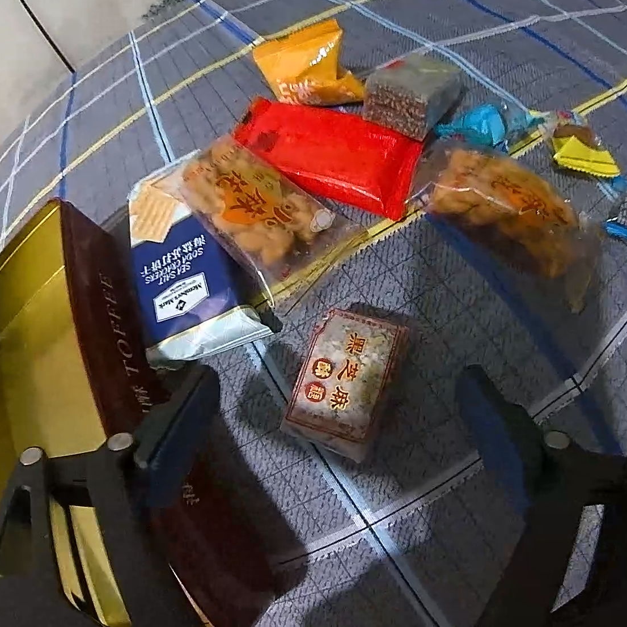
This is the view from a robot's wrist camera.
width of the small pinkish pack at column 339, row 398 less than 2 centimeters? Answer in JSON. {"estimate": false}
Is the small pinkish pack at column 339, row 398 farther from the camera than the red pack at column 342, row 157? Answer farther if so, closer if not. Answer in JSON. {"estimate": "closer"}
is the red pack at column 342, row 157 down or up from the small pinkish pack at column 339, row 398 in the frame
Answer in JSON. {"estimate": "up"}
